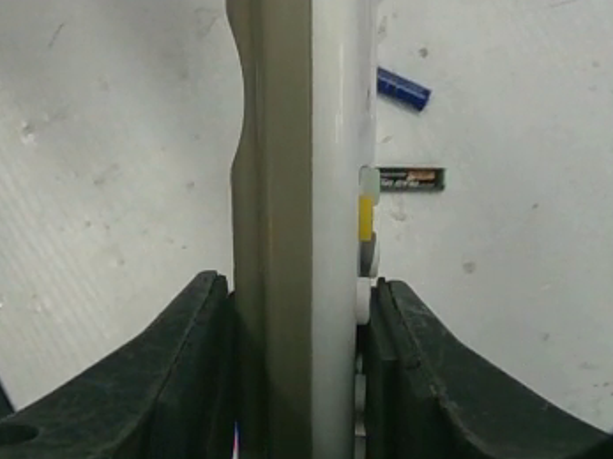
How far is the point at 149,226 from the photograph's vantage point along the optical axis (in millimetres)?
322

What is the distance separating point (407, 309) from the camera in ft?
0.401

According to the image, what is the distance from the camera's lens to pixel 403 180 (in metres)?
0.318

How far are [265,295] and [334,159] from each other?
2.3cm

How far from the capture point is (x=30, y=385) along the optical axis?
318mm

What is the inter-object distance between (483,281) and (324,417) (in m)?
0.221

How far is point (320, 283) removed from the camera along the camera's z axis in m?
0.112

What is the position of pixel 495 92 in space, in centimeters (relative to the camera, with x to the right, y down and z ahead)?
(8.2, -5.9, 33.0)

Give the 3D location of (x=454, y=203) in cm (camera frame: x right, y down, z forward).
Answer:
(6.3, -1.1, 32.7)

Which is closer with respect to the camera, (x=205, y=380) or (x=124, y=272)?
(x=205, y=380)

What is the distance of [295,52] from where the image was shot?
106 mm

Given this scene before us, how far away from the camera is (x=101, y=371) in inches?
3.79

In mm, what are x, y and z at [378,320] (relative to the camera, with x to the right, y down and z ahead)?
(11, 14, 119)

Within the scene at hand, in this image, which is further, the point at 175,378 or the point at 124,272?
the point at 124,272

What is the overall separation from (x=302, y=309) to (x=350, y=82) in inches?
1.32

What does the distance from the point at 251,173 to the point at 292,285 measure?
18mm

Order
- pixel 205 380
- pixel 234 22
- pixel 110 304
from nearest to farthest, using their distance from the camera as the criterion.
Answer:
pixel 205 380 < pixel 234 22 < pixel 110 304

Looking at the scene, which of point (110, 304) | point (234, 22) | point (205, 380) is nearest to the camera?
point (205, 380)

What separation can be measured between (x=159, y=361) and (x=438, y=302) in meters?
0.238

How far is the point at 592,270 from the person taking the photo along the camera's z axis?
327 millimetres

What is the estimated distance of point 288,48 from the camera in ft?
0.347

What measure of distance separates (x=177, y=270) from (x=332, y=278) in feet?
0.714

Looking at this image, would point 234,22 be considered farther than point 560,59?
No
